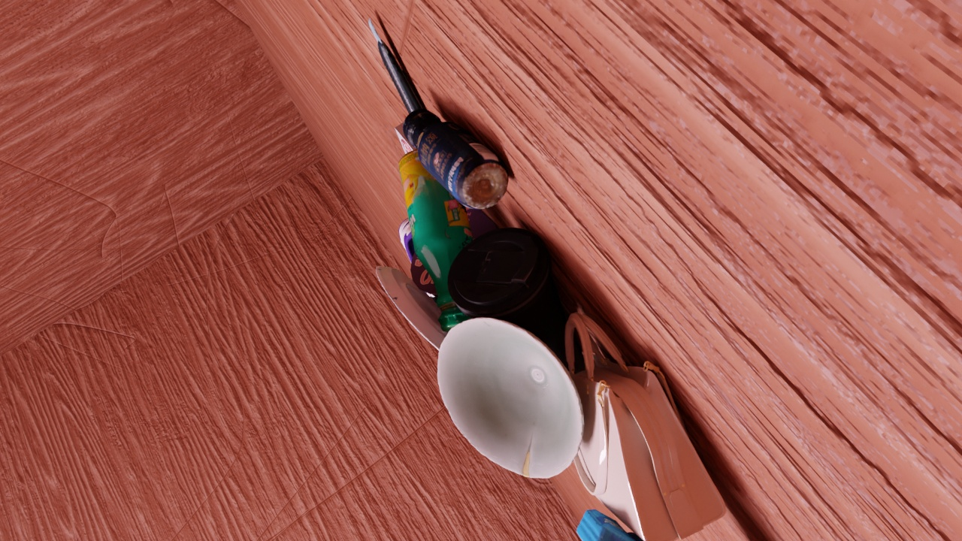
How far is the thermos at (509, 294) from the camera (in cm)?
75.2
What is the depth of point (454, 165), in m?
0.660
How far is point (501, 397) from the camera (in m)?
0.653
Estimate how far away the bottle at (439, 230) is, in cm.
78.6
